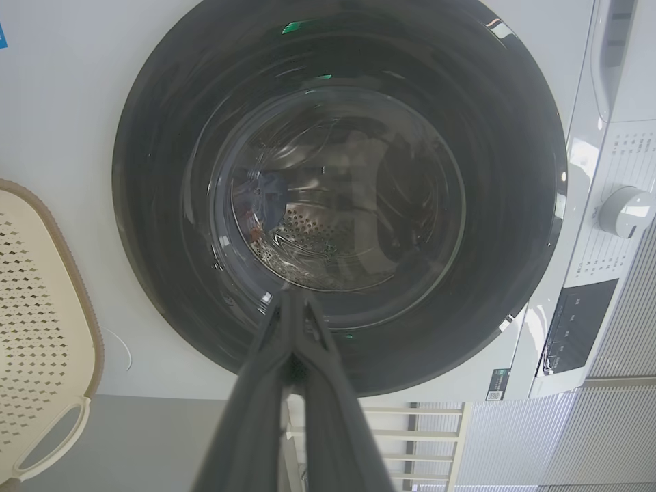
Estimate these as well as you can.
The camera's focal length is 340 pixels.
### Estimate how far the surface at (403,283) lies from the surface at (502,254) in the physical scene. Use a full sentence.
From the surface at (502,254) to the surface at (403,283) it is 11.8 cm.

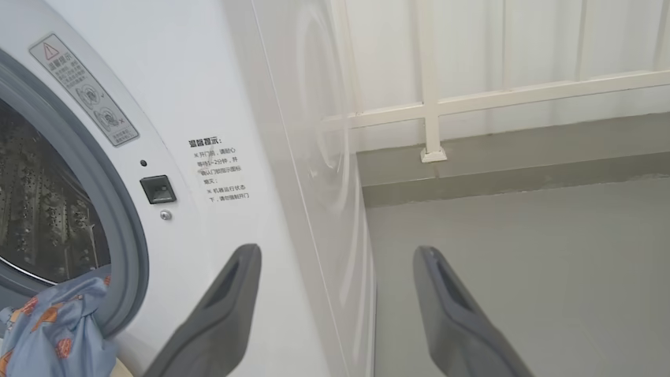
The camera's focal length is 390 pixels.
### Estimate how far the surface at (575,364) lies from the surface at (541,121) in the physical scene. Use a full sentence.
From the surface at (541,121) to the surface at (575,364) it is 74.1 cm.

